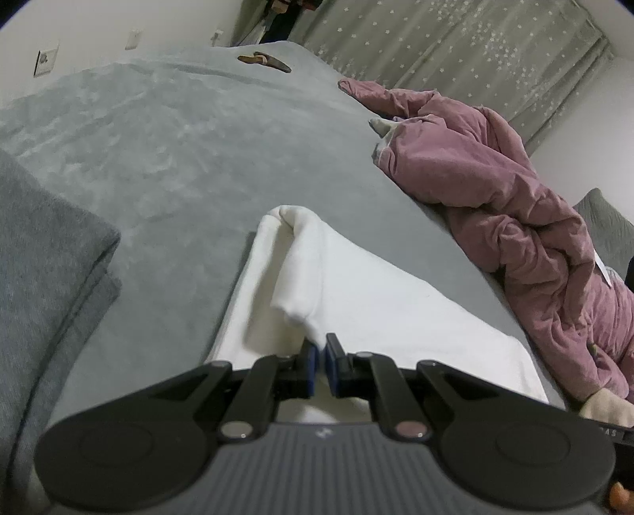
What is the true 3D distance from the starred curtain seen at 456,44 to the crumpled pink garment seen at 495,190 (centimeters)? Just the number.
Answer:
218.1
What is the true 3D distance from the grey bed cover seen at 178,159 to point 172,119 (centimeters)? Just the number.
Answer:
7.4
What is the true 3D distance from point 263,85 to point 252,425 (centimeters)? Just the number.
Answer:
61.1
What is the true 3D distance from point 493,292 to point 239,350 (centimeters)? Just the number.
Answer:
46.3
